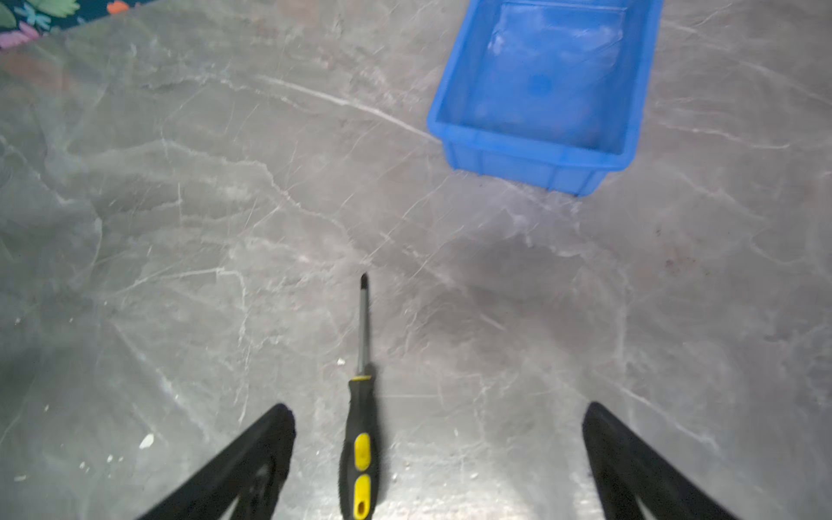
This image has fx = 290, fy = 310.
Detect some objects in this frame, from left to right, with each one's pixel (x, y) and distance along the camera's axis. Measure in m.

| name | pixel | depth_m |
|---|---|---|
| black yellow screwdriver | [359, 467] | 0.184 |
| blue plastic bin | [549, 95] | 0.248 |

